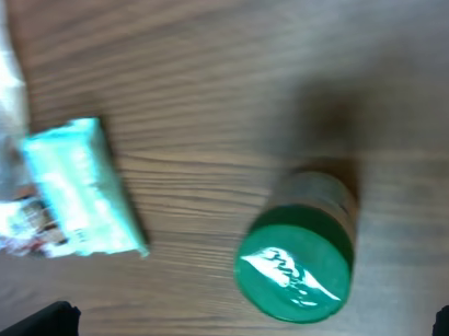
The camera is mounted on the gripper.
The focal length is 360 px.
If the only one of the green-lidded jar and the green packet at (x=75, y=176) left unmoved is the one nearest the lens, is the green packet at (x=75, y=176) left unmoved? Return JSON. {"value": "no"}
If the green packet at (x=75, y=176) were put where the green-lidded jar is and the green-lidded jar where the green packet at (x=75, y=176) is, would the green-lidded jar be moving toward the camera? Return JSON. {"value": "no"}
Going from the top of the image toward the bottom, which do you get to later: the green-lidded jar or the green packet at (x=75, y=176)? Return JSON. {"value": "the green-lidded jar"}
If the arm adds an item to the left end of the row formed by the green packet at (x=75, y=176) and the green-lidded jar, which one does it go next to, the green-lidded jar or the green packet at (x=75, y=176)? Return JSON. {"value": "the green packet"}
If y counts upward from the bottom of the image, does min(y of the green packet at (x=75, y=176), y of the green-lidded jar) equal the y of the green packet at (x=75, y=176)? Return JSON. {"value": "no"}
